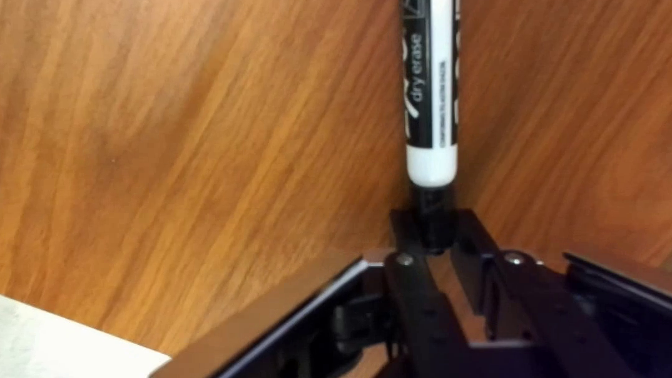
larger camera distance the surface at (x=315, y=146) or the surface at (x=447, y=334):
surface at (x=315, y=146)
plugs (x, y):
Not in frame.
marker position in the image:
(x=432, y=75)
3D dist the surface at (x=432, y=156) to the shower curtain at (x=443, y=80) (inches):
Not in this picture.
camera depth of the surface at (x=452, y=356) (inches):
3.2
